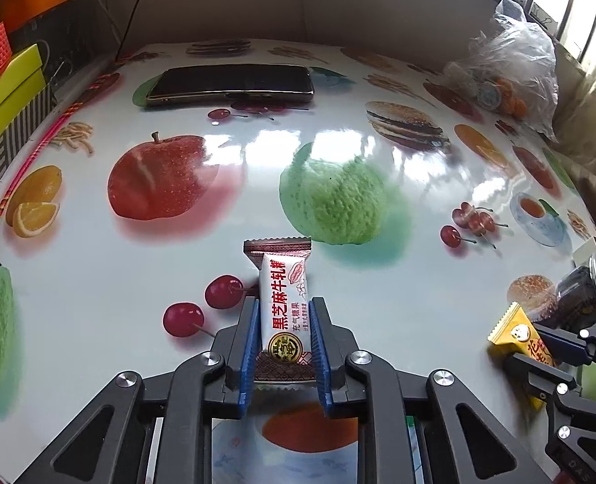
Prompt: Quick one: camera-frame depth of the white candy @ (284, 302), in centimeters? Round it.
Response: 11

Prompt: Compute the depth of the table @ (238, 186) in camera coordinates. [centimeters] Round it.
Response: 17

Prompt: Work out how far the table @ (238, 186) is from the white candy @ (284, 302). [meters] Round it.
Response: 0.09

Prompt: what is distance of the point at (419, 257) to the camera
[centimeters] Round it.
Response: 16

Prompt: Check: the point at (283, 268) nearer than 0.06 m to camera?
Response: no

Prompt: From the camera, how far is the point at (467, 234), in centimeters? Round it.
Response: 18

